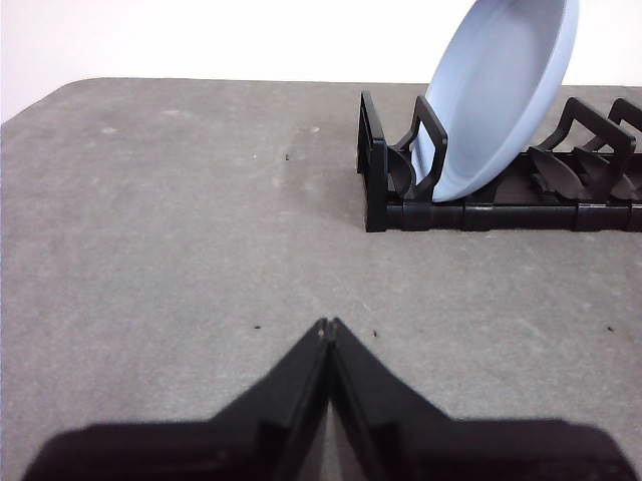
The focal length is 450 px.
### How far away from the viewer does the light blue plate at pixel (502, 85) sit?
36.6 centimeters.

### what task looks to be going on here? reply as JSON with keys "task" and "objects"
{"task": "placing a plate in a dish rack or taking it out", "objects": ["plate", "dish rack"]}

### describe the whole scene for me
A black rack sits on a grey, speckled surface at the upper right, with a light blue plate leaning in one of its slots. The dark gripper fingers come in from the bottom edge and meet near the middle, with nothing visible between them. The rest of the surface is mostly bare apart from a few small dark specks, and the background is white.

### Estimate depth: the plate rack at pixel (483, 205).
36.6 centimeters.

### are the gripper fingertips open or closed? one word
Closed

